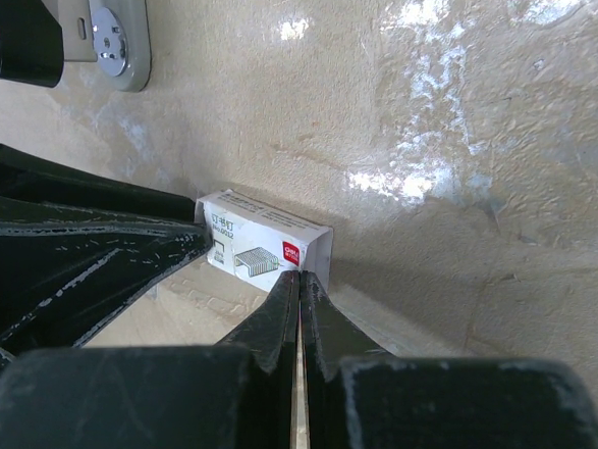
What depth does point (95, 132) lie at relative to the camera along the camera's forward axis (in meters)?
0.233

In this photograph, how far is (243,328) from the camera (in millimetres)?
91

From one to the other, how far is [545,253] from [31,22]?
18.6cm

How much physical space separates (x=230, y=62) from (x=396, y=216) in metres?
0.086

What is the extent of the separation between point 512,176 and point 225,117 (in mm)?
110

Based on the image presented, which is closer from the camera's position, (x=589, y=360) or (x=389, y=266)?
(x=589, y=360)

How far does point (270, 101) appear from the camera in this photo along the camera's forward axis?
14.9 cm

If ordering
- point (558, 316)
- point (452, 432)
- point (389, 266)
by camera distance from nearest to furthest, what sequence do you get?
point (452, 432), point (558, 316), point (389, 266)

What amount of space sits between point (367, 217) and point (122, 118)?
14.7cm

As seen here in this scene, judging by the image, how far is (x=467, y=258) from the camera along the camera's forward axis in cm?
12.2

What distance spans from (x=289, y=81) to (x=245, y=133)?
3.1cm

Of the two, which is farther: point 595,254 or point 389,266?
point 389,266

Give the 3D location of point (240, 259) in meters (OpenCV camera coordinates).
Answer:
(-0.023, 0.014, 0.162)

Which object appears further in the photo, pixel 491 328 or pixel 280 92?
pixel 280 92

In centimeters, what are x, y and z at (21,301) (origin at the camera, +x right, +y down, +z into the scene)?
(-9.5, 2.6, 13.7)

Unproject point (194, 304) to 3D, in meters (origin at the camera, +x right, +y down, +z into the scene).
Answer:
(-0.060, 0.046, 0.228)

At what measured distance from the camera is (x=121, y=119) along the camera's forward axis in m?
0.212

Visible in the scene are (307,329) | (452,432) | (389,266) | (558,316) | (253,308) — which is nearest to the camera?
(452,432)

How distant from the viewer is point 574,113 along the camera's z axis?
95 mm

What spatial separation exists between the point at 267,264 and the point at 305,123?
5.4cm

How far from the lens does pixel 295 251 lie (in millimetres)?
141

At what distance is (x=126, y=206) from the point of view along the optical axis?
16.1 cm

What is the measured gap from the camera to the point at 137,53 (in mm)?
177
